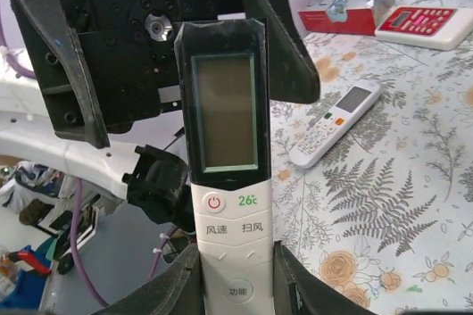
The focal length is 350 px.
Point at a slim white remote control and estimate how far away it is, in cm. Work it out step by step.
Position in the image: (361, 95)
Edges: (295, 164), (375, 82)
Apparent size = sqrt((375 - 295)**2 + (164 - 82)**2) = 115 px
Physical size ~ 14.4 cm
Depth = focal length * physical size / apparent size = 350 * 14.4 / 115 = 43.8 cm
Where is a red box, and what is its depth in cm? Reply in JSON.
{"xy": [352, 12], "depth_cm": 52.8}
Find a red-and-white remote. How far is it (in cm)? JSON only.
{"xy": [419, 26], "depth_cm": 44.9}
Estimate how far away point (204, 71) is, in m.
0.107
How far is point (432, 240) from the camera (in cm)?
31.9
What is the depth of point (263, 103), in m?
0.112
